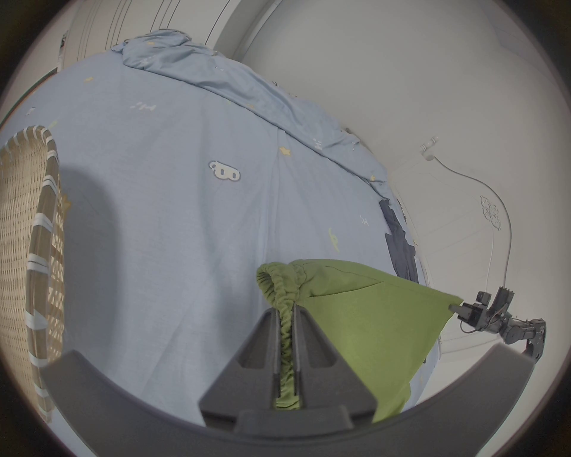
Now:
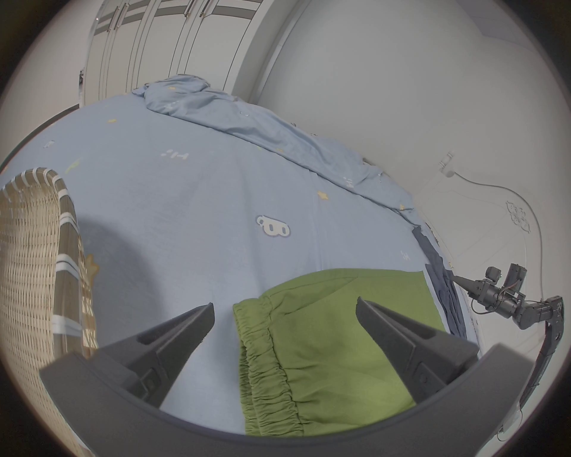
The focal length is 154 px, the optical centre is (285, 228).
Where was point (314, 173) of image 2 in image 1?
[282, 130]
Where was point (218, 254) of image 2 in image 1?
[169, 190]
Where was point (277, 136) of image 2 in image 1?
[250, 92]
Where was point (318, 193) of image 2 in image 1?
[280, 149]
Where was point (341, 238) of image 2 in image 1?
[295, 190]
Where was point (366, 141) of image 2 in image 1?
[352, 112]
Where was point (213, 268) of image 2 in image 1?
[163, 200]
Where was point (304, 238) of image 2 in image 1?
[254, 184]
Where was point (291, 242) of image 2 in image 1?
[240, 186]
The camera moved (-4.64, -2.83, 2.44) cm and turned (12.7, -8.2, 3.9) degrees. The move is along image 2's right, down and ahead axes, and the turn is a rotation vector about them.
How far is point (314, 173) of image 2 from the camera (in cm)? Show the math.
Same point in image 1: (282, 130)
Lens distortion: too large to triangulate
Depth by eye: about 43.5 cm
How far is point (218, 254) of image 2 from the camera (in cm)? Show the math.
Same point in image 1: (169, 190)
Lens distortion: too large to triangulate
Depth by eye: about 15.7 cm
